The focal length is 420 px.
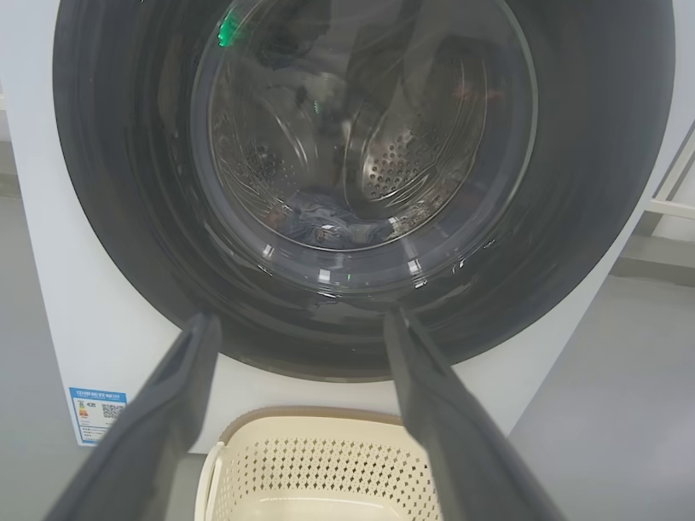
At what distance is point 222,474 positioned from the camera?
0.457 metres

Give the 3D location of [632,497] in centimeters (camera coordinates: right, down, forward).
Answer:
(46.9, 39.0, 68.0)

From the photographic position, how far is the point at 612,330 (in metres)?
1.157

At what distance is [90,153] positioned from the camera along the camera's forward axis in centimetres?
32.2

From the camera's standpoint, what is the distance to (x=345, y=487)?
574 mm

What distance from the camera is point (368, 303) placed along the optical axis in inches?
17.44

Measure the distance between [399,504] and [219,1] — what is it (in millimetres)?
621

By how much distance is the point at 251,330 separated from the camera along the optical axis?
1.375 feet

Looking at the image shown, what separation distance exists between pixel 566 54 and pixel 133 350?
1.666 feet

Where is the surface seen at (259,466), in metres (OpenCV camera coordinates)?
(-0.115, 0.275, 0.534)

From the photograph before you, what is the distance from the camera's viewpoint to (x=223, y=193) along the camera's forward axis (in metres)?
0.388

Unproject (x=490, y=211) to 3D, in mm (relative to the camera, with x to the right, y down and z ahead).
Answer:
(140, -47, 416)

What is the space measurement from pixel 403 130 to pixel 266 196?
0.142 metres

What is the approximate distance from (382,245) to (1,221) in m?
1.089

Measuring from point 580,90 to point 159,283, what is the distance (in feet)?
1.316

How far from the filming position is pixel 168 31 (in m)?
0.304

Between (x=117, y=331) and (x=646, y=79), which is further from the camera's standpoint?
(x=117, y=331)

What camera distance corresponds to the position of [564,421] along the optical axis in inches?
31.84

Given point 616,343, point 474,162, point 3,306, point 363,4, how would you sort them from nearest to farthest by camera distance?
point 363,4
point 474,162
point 3,306
point 616,343

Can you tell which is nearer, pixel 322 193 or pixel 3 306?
pixel 322 193

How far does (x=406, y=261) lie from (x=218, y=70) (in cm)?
26.0

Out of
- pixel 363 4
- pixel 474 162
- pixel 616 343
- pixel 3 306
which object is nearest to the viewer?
pixel 363 4

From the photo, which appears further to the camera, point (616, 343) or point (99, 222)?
point (616, 343)
